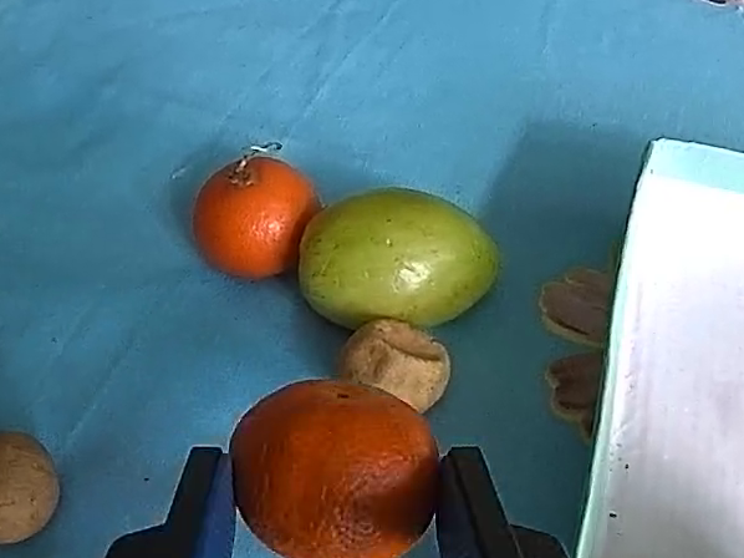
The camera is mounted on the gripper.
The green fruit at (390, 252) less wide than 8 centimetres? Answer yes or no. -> Yes
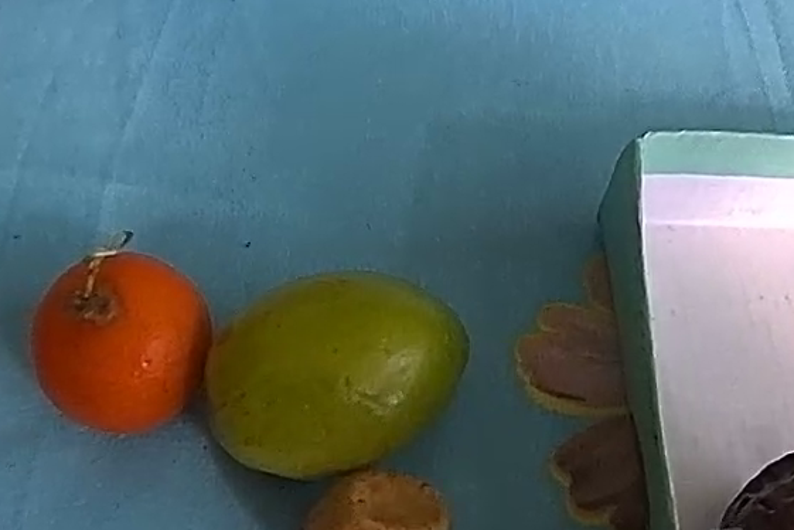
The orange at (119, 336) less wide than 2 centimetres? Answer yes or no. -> No
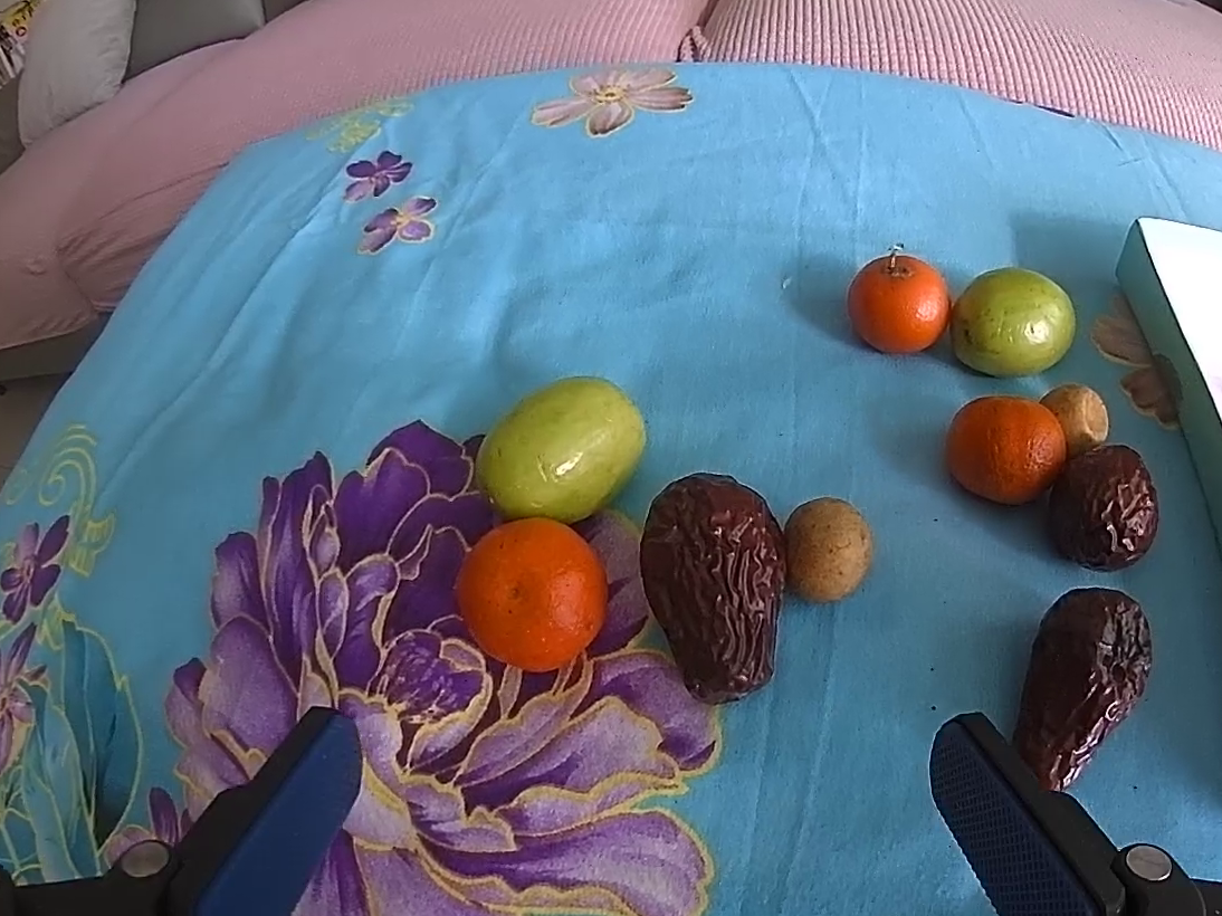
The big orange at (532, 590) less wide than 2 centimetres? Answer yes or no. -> No
